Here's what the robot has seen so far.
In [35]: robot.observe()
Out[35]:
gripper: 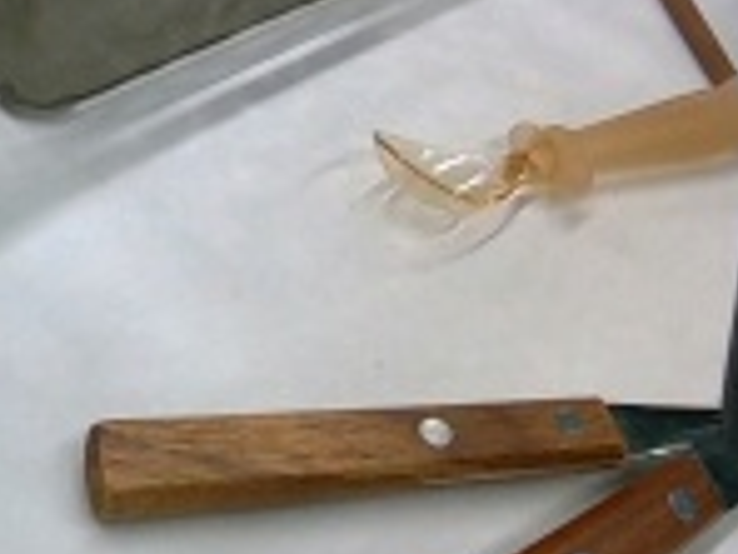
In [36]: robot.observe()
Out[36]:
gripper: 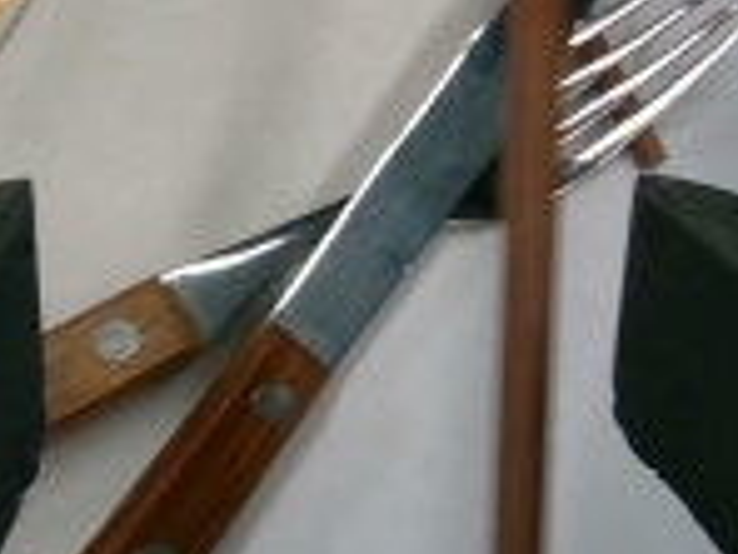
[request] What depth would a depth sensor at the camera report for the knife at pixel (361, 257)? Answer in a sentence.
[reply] The distance from the camera to the knife at pixel (361, 257) is 16.7cm.
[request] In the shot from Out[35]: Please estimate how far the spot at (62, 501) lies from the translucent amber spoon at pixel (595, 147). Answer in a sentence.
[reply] A string stretched from the spot at (62, 501) to the translucent amber spoon at pixel (595, 147) would measure 16.3cm.
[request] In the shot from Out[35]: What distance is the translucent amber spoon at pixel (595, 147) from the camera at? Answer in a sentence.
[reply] Along the camera's viewing axis, the translucent amber spoon at pixel (595, 147) is 28.0cm out.
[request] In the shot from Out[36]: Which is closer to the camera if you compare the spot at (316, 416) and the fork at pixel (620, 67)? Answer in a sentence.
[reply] Between the fork at pixel (620, 67) and the spot at (316, 416), the nearer to the camera turns out to be the spot at (316, 416).
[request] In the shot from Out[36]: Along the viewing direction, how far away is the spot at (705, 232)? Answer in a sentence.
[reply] The depth of the spot at (705, 232) is 9.2cm.
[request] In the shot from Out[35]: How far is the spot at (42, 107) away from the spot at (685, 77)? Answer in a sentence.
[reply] The Euclidean distance from the spot at (42, 107) to the spot at (685, 77) measures 20.1cm.
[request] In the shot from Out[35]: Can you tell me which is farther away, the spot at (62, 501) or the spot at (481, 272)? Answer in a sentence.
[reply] Between the spot at (481, 272) and the spot at (62, 501), the one that lies farther from the camera is the spot at (481, 272).
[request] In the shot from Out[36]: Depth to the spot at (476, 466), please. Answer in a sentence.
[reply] In camera coordinates, the spot at (476, 466) has a depth of 17.0cm.
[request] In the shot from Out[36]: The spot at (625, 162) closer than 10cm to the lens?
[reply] No.
